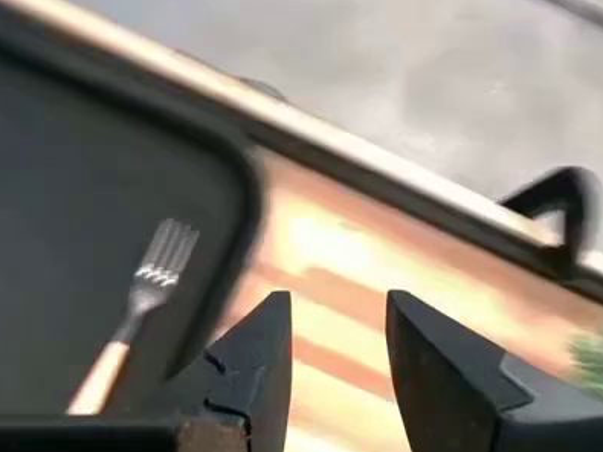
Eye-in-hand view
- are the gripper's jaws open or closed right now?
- they're open, with a clear gap between them.
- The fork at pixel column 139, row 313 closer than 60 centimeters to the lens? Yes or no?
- yes
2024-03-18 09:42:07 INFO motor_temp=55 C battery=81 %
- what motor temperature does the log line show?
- 55 c
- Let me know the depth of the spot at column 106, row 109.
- 39 centimeters
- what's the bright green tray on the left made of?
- the tray on the left isn't bright green, it's black or very dark grey.
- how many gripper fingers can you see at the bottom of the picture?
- two
